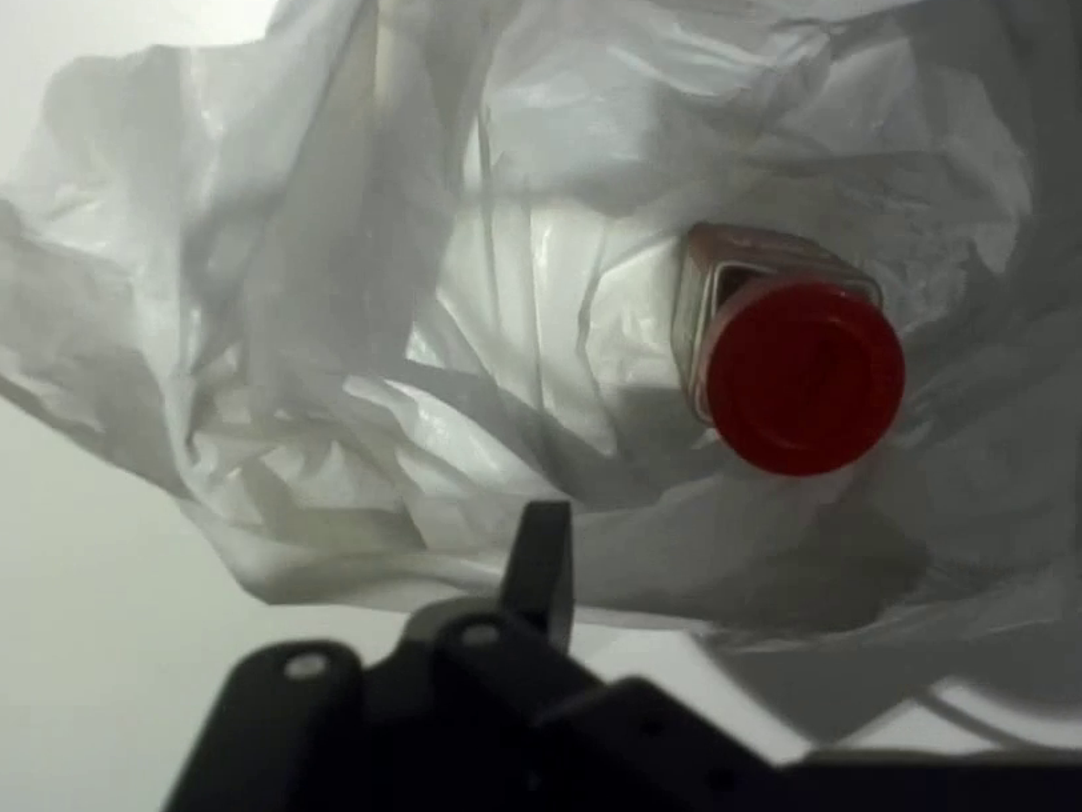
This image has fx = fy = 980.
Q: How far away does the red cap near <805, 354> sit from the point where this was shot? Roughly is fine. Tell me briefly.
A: Estimated at 21 cm.
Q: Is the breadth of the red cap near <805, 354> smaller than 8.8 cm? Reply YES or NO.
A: YES.
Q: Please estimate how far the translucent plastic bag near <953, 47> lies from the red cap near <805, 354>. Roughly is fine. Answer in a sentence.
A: I get 14 cm.
